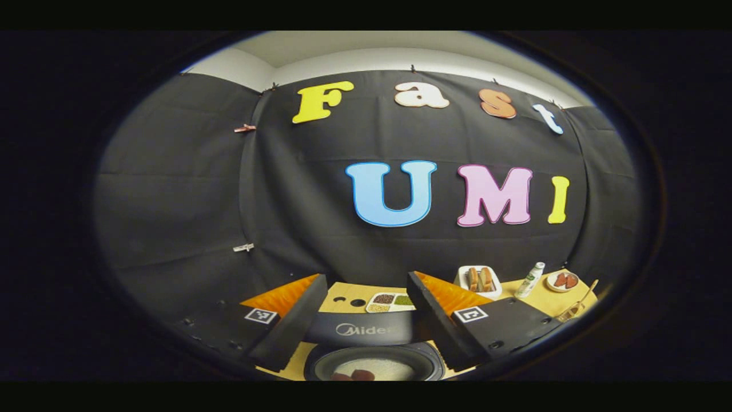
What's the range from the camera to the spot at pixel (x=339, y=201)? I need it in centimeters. Maybe 70.9 centimeters.
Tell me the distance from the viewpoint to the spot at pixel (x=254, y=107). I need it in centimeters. Roughly 73.0 centimeters.
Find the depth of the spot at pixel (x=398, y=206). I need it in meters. That's 0.682 meters.
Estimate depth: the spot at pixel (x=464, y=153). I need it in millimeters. Around 609 millimeters.
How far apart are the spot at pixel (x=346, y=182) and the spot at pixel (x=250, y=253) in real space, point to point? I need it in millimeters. approx 677 millimeters
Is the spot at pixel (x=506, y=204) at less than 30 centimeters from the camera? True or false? false
